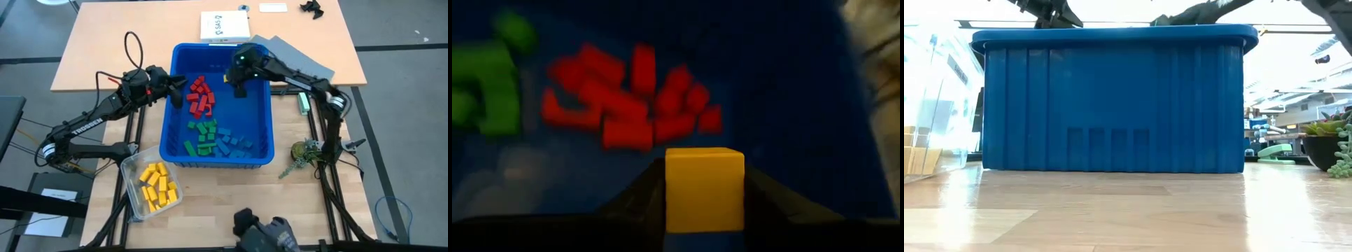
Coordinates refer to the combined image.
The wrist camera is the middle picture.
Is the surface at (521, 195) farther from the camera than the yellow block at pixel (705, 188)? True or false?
True
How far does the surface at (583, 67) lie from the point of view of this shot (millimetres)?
Estimated at 294 mm.
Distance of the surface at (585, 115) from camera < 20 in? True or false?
True
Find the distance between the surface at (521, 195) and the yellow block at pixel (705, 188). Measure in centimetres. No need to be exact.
Just about 23 cm.
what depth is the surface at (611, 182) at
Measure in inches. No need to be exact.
Close to 11 in.
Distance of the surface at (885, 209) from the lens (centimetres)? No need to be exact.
Maybe 17 cm.
